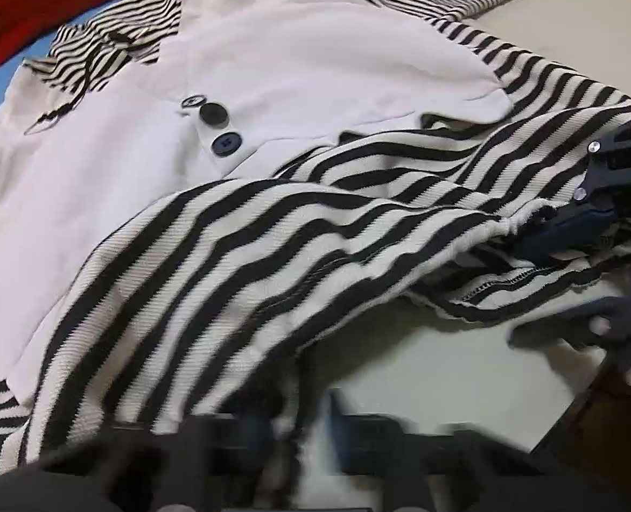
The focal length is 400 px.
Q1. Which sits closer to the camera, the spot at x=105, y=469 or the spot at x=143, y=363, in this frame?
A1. the spot at x=105, y=469

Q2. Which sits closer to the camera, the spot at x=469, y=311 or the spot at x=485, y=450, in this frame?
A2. the spot at x=485, y=450

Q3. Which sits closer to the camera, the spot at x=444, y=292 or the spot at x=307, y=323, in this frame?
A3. the spot at x=307, y=323

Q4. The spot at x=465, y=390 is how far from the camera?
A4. 6.4 inches

